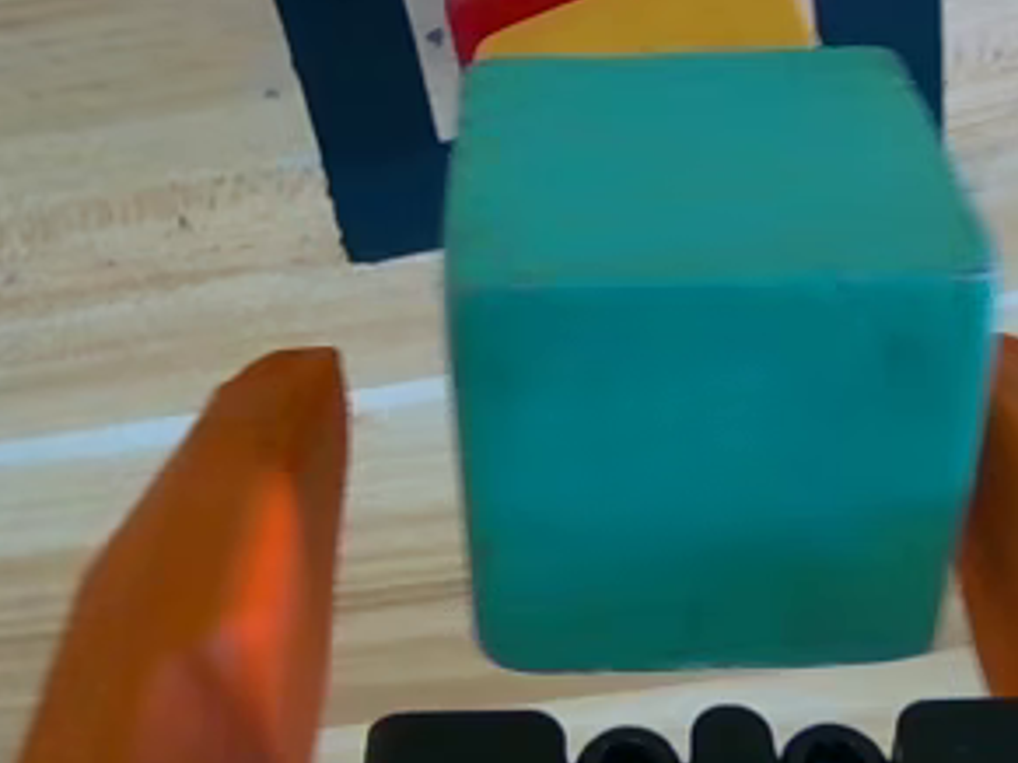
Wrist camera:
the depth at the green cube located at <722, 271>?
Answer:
98 mm
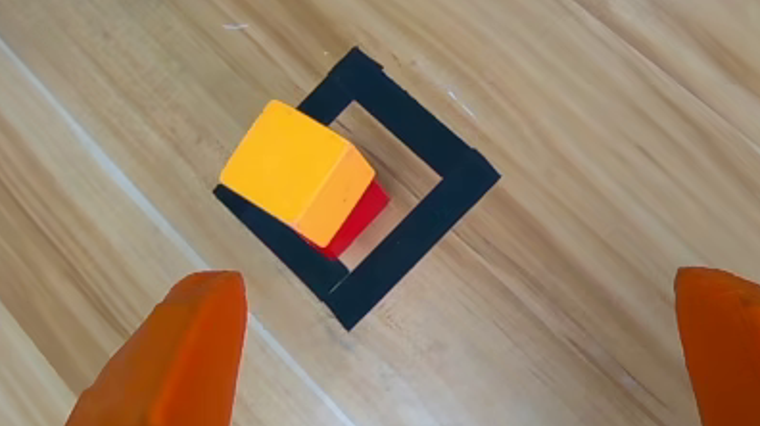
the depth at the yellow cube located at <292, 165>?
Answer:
284 mm
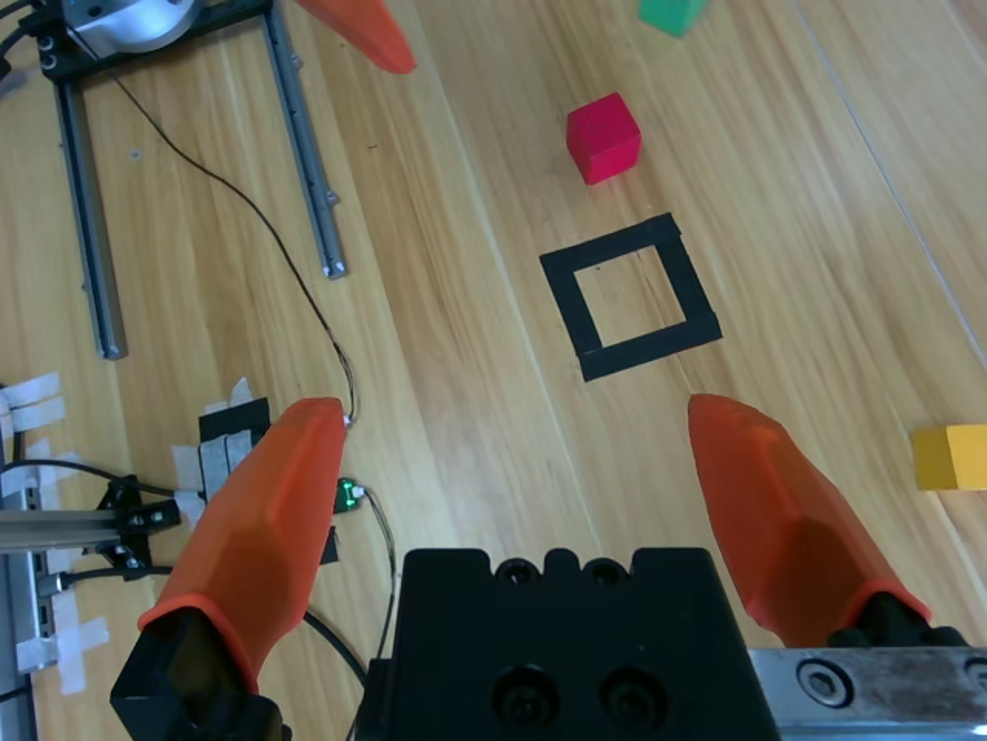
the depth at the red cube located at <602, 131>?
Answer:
423 mm
